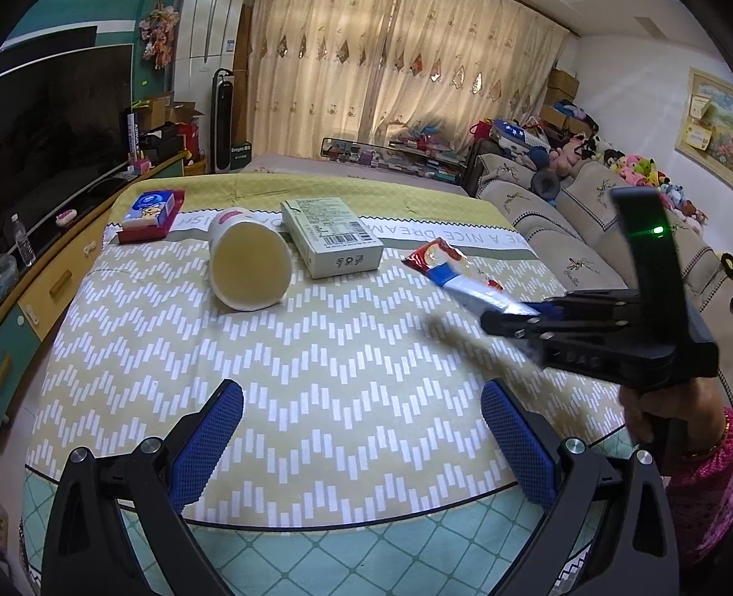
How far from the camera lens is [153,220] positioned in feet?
0.87

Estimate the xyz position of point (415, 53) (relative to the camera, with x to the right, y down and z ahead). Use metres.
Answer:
(0.457, -2.207, 1.954)

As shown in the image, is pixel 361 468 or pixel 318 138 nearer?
pixel 361 468

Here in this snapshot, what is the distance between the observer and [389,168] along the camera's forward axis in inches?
91.68

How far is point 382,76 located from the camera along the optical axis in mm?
2154

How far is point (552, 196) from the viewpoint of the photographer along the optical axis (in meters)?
1.83

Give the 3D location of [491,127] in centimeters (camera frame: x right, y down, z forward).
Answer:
(110.1, -149.8, 210.6)

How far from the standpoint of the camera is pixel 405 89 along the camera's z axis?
2225 mm

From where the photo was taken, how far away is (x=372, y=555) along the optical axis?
11.7cm

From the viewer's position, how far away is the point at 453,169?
239.5cm

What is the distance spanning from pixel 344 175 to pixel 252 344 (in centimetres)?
207.4

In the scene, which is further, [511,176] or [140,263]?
[511,176]

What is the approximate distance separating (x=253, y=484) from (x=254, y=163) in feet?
7.85

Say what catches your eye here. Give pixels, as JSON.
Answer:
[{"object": "pink sleeve", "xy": [711, 466]}]

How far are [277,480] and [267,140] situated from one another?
2.94 metres

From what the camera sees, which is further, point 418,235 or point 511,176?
point 511,176

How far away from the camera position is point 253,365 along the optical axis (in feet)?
0.64

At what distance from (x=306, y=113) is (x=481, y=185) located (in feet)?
5.57
